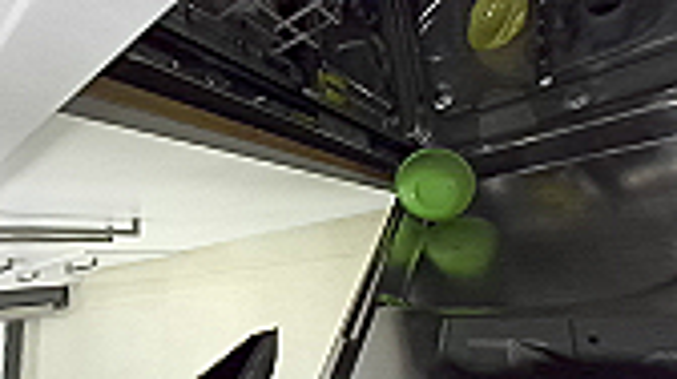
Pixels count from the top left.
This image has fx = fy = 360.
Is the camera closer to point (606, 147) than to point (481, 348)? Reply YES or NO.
NO

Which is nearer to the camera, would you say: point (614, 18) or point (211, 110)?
point (211, 110)

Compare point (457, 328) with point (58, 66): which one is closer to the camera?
point (58, 66)

